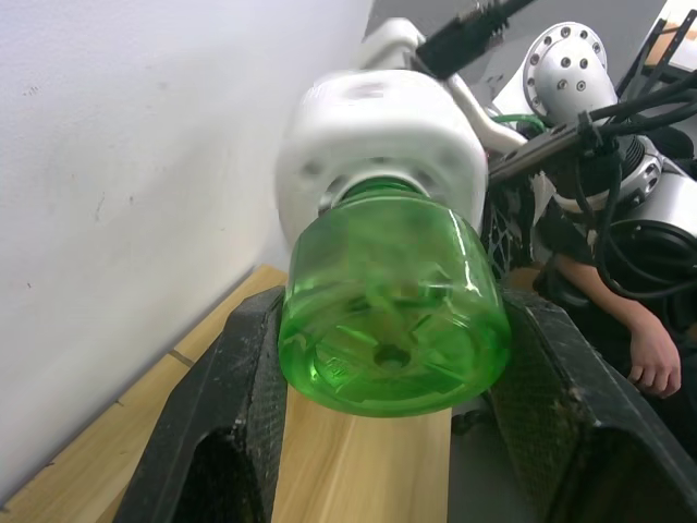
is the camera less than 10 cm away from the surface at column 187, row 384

yes

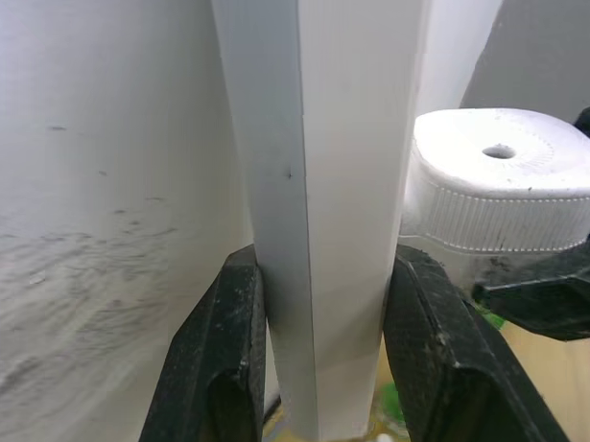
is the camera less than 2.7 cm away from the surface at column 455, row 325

no

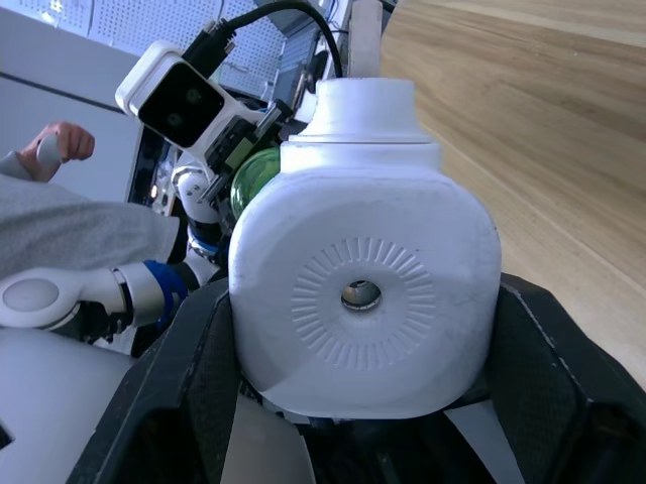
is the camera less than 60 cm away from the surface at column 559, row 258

yes

